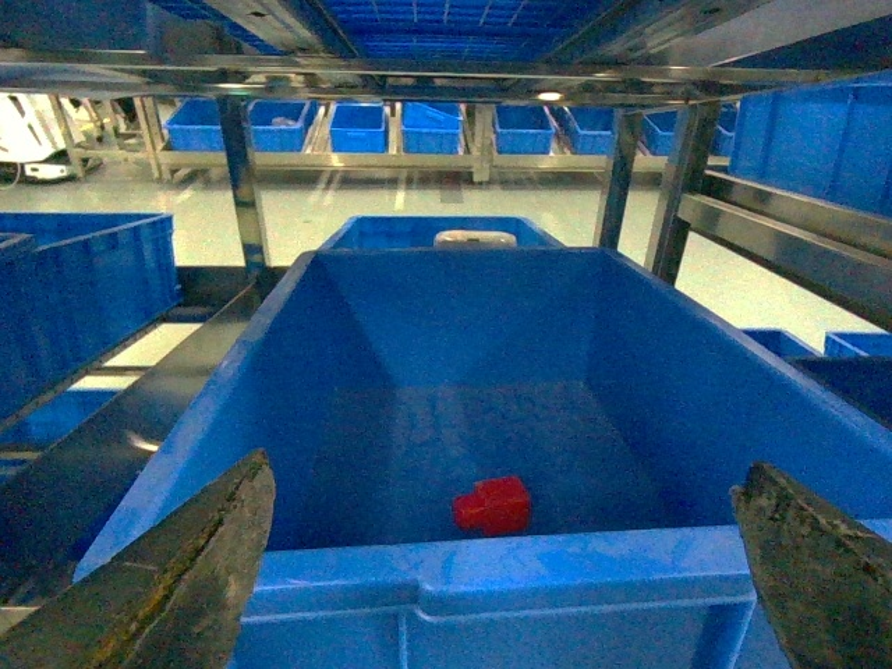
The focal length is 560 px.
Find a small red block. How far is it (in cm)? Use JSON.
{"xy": [494, 509], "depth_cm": 43.1}
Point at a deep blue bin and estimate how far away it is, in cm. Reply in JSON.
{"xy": [395, 377], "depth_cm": 67.1}
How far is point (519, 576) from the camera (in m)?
0.185
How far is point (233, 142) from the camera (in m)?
0.918
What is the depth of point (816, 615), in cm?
8.0
